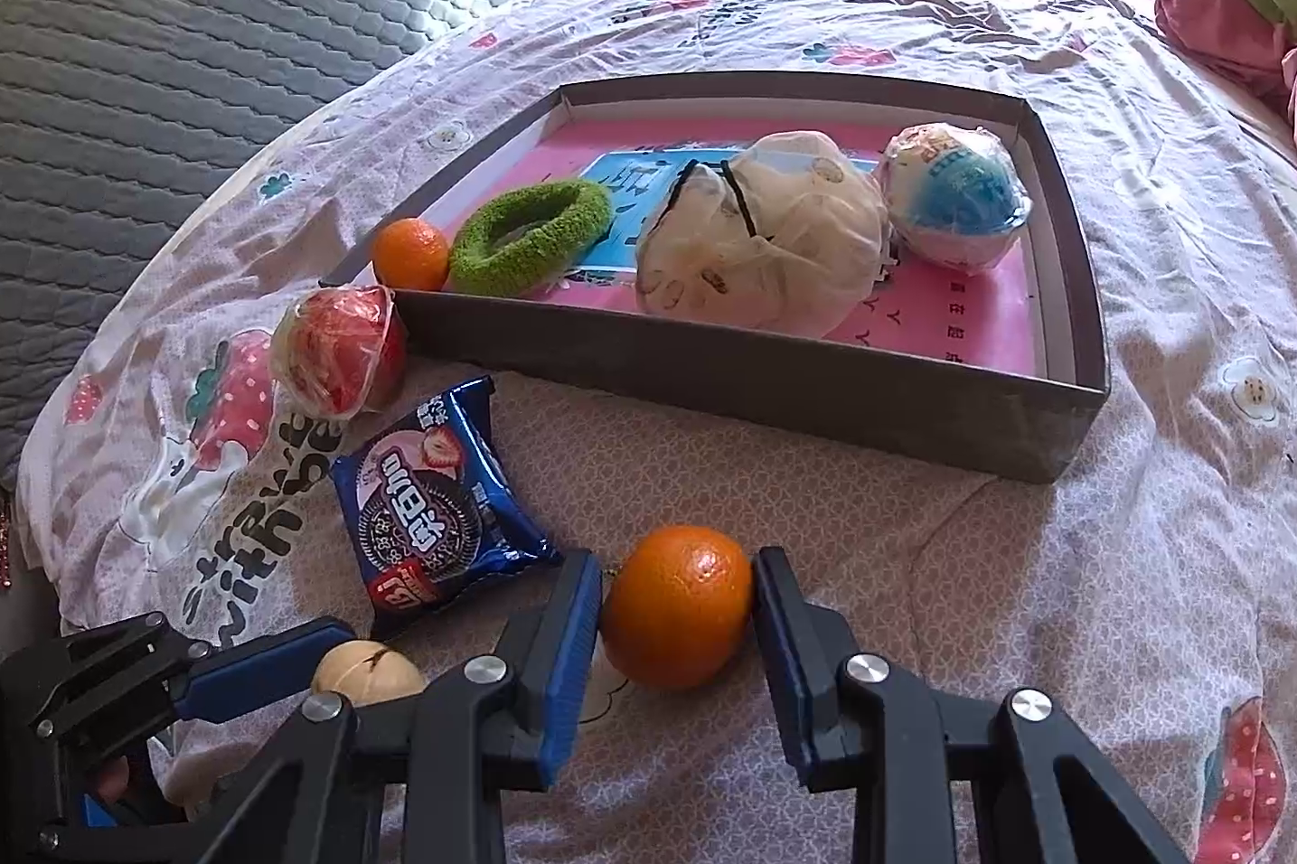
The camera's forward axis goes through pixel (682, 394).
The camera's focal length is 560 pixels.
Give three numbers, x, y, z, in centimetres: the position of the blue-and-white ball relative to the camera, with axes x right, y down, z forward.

(8.7, -7.2, 14.8)

